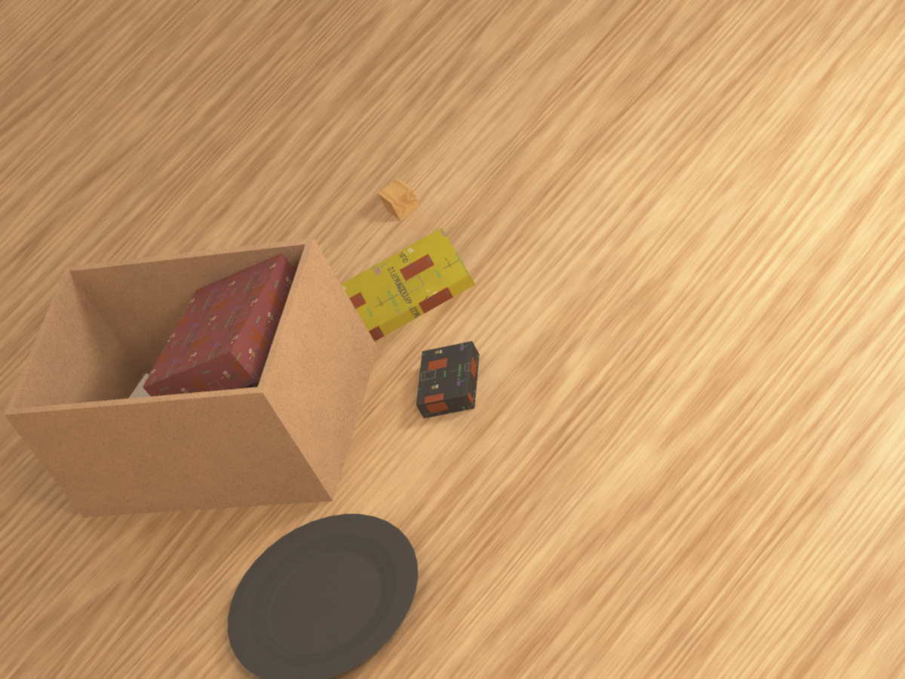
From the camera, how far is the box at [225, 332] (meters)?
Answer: That's 3.02 m.
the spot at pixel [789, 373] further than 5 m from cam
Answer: no
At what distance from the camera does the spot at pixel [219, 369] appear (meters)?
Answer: Maybe 2.99 m.
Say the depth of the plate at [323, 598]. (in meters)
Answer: I'd estimate 2.96 m.
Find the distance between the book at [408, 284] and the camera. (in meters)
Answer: I'd estimate 3.27 m.
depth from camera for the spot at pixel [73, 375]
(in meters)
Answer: It's roughly 3.22 m from the lens.
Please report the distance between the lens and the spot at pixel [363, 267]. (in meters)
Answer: I'd say 3.36 m.
